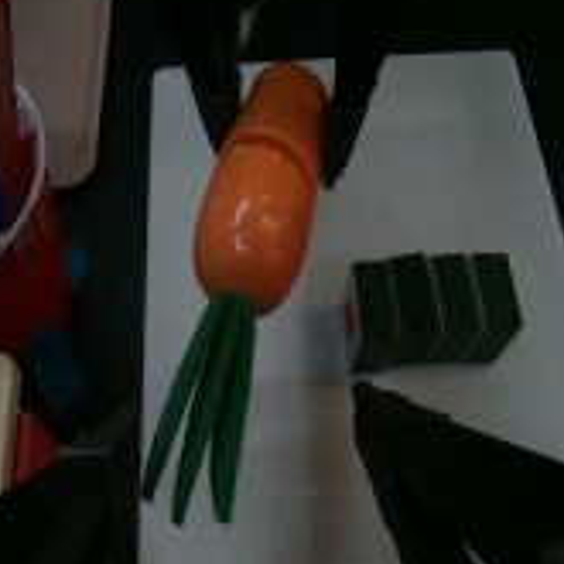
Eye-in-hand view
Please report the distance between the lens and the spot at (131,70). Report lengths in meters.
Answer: Approximately 0.410 m.
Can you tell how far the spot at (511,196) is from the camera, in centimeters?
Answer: Approximately 38.3 cm.
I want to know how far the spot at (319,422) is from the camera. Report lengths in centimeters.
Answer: Approximately 31.2 cm.
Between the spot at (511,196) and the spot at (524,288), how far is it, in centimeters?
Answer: Approximately 5.4 cm.
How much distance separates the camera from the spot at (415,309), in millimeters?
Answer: Approximately 302 mm.
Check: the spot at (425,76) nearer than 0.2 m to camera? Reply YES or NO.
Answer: NO.
